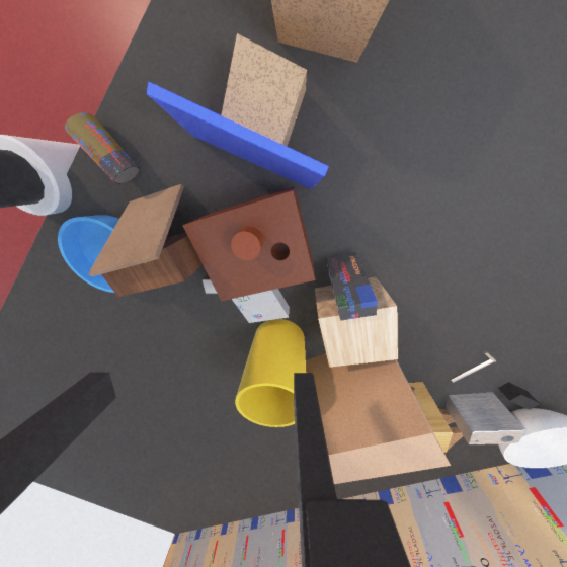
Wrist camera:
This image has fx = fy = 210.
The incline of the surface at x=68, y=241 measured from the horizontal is 85 degrees.
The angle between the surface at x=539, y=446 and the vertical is 32 degrees.
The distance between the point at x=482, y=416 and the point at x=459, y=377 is 7 cm.
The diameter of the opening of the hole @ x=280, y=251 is 2 cm.
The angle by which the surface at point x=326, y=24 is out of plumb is 0 degrees.
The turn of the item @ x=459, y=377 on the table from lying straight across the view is 52 degrees.
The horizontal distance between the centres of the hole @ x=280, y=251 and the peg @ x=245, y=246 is 3 cm.
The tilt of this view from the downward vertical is 29 degrees.
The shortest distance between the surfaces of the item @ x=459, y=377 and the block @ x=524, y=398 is 8 cm.
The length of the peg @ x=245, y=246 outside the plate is 2 cm.
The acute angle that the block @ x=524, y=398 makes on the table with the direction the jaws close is 27 degrees.
